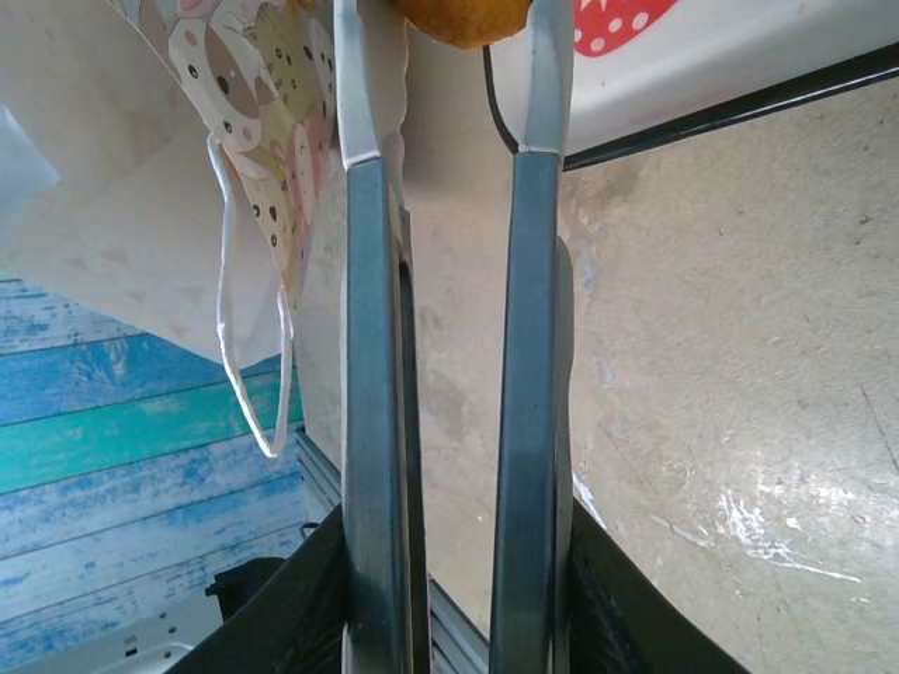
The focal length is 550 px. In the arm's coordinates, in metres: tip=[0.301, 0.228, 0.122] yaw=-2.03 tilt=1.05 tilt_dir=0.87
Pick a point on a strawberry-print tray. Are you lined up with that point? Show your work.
Strawberry-print tray: at (731, 56)
Spot straight below the gripper: (822, 388)
Error right in the picture ~ -0.034 m
Error up in the picture ~ 0.090 m
Picture right, in the arm's axes = (cos(yaw), sin(yaw)) = (cos(-2.03), sin(-2.03)) = (-0.443, -0.896)
Picture up, in the arm's axes = (-sin(yaw), cos(yaw)) = (0.896, -0.443)
Move = error right * picture right + error up * picture up = -0.034 * (-0.443, -0.896) + 0.090 * (0.896, -0.443) = (0.096, -0.009) m
New position = tip + move = (0.301, 0.228) + (0.096, -0.009) = (0.397, 0.219) m
Length of the move = sqrt(0.096**2 + (-0.009)**2) = 0.096 m
Lined up (within 0.02 m)? 0.096 >= 0.02, so no
